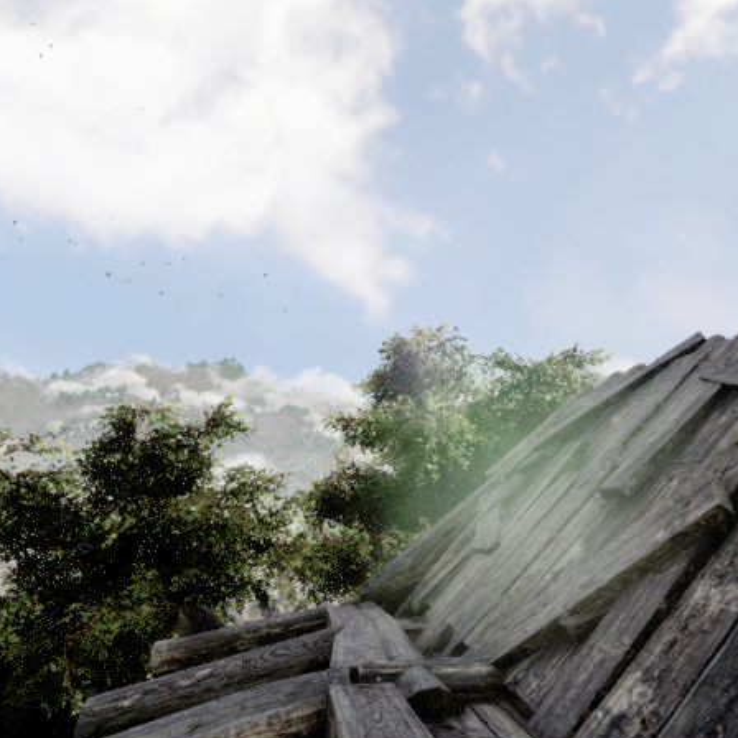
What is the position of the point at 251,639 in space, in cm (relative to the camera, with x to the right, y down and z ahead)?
(-154, 353, 745)

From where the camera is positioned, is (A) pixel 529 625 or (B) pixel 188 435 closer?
(A) pixel 529 625

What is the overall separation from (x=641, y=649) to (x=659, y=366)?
456 centimetres

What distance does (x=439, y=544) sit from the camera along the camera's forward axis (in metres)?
8.01

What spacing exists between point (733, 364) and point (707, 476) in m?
1.91

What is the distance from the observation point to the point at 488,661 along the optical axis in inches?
143

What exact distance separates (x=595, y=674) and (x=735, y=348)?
367cm

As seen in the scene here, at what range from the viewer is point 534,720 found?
2.88m

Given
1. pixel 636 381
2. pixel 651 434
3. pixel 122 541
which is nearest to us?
pixel 651 434

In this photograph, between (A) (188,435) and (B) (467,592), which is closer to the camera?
(B) (467,592)

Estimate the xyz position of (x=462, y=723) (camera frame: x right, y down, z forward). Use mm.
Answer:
(496, 1841, 2973)

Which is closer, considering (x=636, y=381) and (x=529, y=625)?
(x=529, y=625)

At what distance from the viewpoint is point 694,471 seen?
12.0 ft

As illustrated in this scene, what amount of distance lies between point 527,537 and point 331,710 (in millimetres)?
2854

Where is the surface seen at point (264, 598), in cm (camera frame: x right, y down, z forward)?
(-326, 713, 1761)

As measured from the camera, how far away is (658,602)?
274cm

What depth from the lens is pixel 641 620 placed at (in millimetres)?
2746

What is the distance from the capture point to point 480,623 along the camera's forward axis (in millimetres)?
4476

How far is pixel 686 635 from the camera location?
2485 mm

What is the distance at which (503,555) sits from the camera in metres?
5.31

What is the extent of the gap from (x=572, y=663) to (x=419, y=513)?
1147 centimetres

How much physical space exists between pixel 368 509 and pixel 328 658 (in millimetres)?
10703

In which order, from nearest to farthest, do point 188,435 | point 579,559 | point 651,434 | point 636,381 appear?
point 579,559 < point 651,434 < point 636,381 < point 188,435
